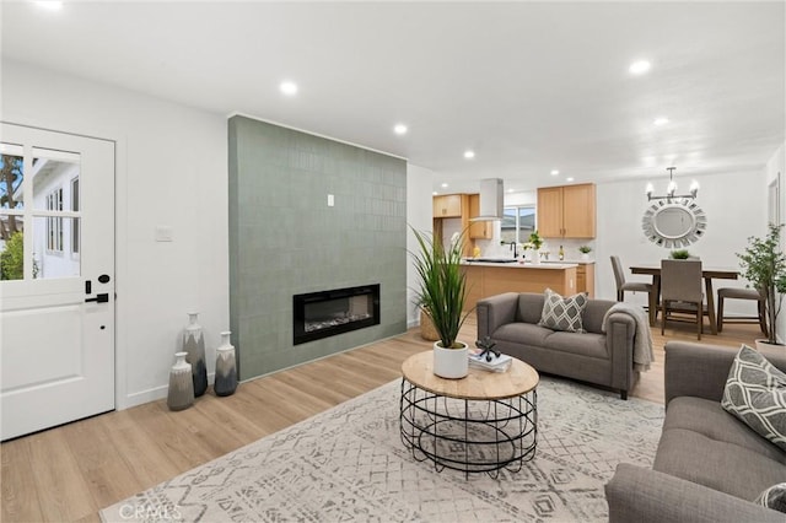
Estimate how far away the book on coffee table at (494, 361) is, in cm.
236.7
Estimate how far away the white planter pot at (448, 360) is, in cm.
216.8
